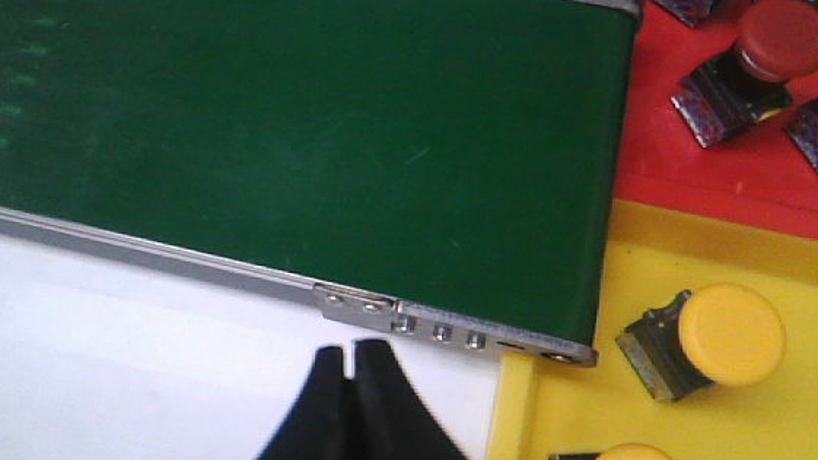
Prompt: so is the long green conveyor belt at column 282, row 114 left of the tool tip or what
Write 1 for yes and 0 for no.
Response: 1

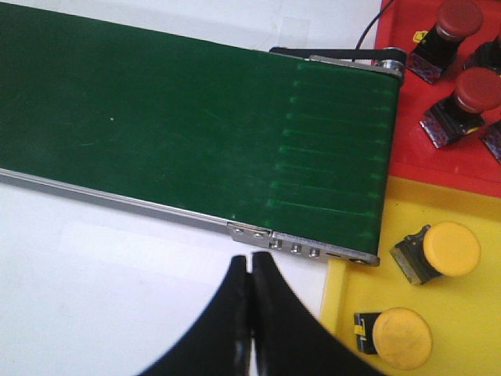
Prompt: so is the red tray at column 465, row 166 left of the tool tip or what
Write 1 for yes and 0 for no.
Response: 0

